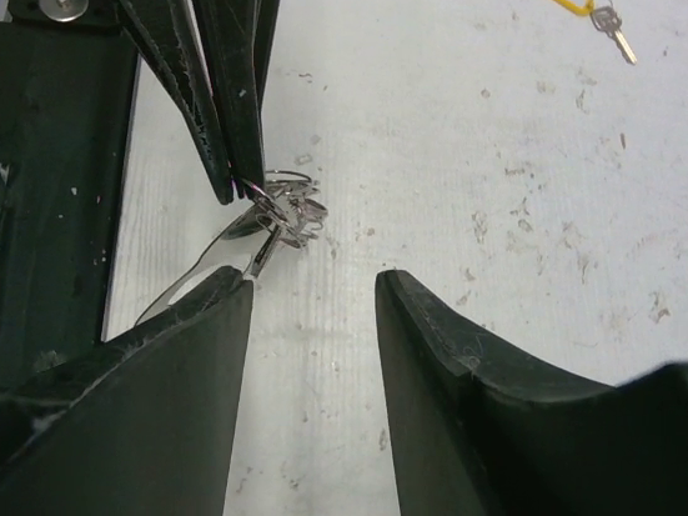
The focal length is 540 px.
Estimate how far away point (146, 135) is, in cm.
33.9
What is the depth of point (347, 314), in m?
0.325
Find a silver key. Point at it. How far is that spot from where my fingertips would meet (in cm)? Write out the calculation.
Where the fingertips would meet: pixel (310, 281), depth ≈ 14.9 cm
Silver key: pixel (607, 21), depth ≈ 43.2 cm
Forward = object depth − fingertip depth = 43.2 − 14.9 = 28.3 cm
Right of the fingertips ≈ 23.2 cm
Down from the fingertips ≈ -17.3 cm
Total distance = √(forward² + right² + down²) = √(28.3² + 23.2² + (-17.3)²) = 40.5 cm
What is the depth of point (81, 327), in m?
0.298
